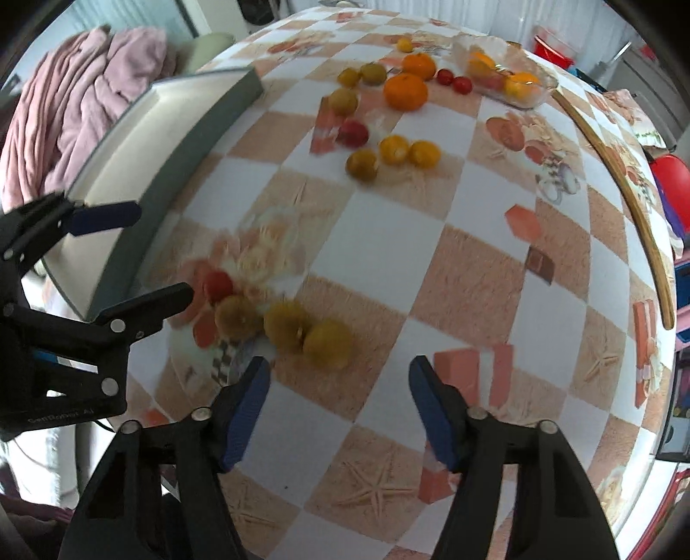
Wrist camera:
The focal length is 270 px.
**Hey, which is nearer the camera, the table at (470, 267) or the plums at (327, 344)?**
It's the plums.

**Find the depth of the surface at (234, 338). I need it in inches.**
Around 5.6 in.

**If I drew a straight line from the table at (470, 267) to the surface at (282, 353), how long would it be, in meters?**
Around 0.124 m.

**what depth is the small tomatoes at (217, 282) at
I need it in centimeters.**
Approximately 15.0 cm.

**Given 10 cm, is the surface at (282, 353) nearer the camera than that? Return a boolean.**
false

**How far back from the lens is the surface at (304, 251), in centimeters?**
About 16.3 cm.

